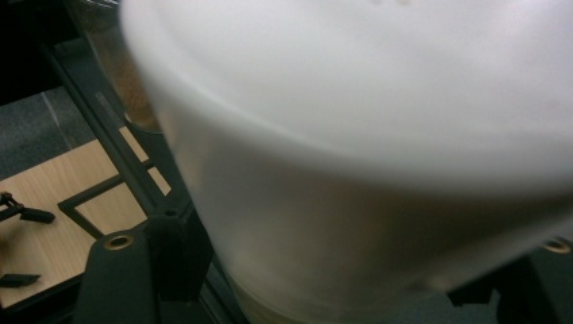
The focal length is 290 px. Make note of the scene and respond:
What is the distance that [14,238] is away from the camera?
1.488 feet

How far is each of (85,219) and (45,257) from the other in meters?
0.072

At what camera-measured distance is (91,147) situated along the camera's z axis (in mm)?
575

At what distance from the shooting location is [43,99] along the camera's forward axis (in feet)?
5.284

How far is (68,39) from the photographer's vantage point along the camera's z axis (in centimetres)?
25.9

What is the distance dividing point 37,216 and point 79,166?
11.6 cm

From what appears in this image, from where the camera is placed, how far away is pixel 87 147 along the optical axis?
57.4 centimetres

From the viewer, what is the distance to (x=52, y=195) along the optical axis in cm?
50.5

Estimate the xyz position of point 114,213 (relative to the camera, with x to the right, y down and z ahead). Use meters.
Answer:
(-0.285, 0.087, 0.484)

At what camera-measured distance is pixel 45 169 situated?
53.6cm

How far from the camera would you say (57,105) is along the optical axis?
5.199 ft

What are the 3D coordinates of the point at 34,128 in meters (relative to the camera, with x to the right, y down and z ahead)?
(-1.267, -0.166, 1.468)

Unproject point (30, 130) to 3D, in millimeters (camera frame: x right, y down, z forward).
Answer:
(-1277, -158, 1456)

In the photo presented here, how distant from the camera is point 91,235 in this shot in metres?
0.462
